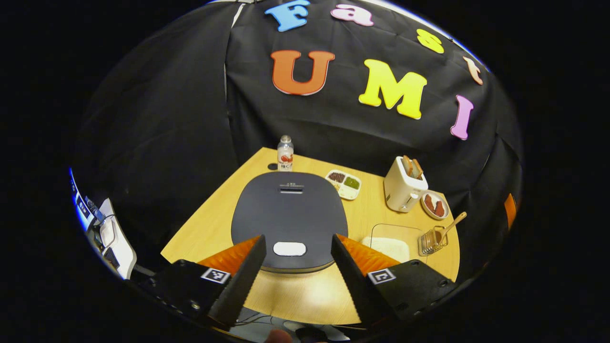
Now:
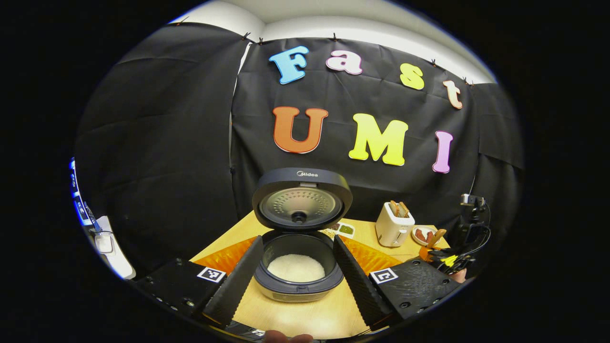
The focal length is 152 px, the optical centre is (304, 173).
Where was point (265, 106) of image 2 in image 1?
[262, 53]
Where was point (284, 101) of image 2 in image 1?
[283, 46]
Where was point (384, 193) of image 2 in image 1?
[397, 145]
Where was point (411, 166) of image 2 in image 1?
[428, 122]
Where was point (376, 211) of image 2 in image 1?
[386, 164]
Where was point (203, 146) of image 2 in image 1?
[196, 99]
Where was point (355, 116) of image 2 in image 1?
[367, 61]
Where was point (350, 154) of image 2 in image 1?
[361, 98]
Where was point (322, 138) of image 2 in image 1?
[328, 80]
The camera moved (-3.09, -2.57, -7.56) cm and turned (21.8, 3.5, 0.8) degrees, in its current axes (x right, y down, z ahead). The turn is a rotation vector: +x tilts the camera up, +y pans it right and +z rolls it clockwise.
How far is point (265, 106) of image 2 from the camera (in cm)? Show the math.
Same point in image 1: (262, 53)
Lens distortion: too large to triangulate
Depth ≈ 80.4 cm
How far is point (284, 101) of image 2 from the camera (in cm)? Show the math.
Same point in image 1: (283, 46)
Lens distortion: too large to triangulate
Depth ≈ 78.8 cm
